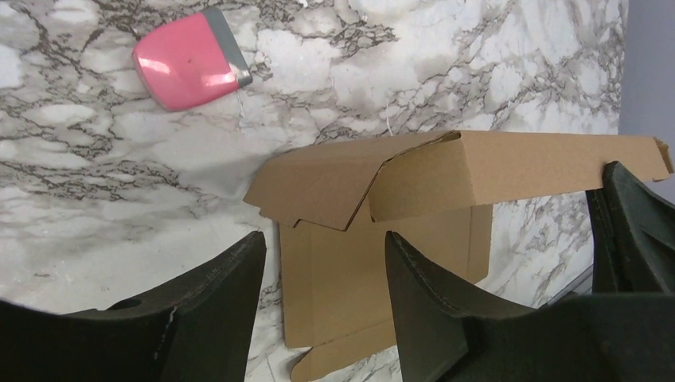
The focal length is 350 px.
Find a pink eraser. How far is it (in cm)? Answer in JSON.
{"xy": [189, 59], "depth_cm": 17.8}
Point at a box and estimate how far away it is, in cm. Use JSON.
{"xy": [415, 185], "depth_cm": 14.4}
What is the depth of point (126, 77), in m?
0.18
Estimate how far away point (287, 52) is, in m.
0.23
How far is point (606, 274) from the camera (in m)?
0.18
